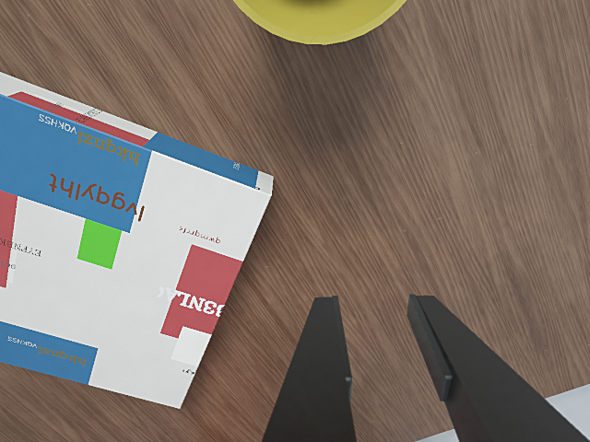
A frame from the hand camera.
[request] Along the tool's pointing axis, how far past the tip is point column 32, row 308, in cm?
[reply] Measured along the approach axis, the fingertips are short of point column 32, row 308 by 16.3 cm.
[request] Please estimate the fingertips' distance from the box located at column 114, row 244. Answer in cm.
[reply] Distance from the claw tips to the box is estimated at 22.3 cm.
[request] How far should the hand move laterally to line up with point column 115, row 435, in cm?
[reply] Lining my fingers up with point column 115, row 435 takes a sideways move of 19.6 cm left.
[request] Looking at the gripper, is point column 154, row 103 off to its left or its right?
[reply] To reach point column 154, row 103, the hand has to go left.
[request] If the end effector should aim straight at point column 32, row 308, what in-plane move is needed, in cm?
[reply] To aim the arm at point column 32, row 308, jog it 20.7 cm left and 12.4 cm down.
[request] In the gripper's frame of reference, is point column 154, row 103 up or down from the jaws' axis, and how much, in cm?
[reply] To line the gripper up with point column 154, row 103 in its own frame, it must move 1.6 cm up.
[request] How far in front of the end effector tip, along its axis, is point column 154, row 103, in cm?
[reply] In the gripper's forward direction, the gap from the tips to point column 154, row 103 measures 19.1 cm.
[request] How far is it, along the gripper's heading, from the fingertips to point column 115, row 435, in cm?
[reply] The remaining forward travel before the fingers are even with point column 115, row 435 is 20.2 cm.
